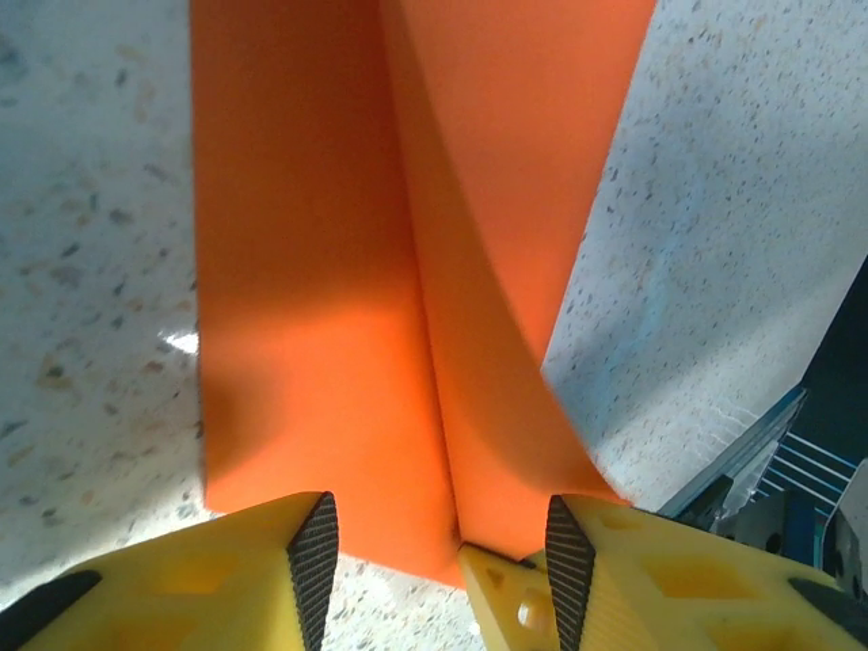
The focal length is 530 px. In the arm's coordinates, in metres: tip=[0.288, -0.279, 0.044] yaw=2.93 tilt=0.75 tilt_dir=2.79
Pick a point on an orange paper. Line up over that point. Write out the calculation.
Orange paper: pixel (402, 155)
Where the gripper would land: (341, 425)
Error right in the image ≈ 0.019 m
Error up in the image ≈ 0.054 m
Image right, in the arm's axes = (cos(yaw), sin(yaw)) = (cos(2.93), sin(2.93)) = (-0.978, 0.210)
Image up, in the arm's axes = (-sin(yaw), cos(yaw)) = (-0.210, -0.978)
Move = error right × image right + error up × image up = 0.019 × (-0.978, 0.210) + 0.054 × (-0.210, -0.978) = (-0.030, -0.049) m
Target = tip + move = (0.288, -0.279) + (-0.030, -0.049) = (0.258, -0.328) m
Distance to move = √((-0.030)² + (-0.049)²) = 0.057 m
Lined up already (within 0.02 m)? 0.057 ≥ 0.02, so no
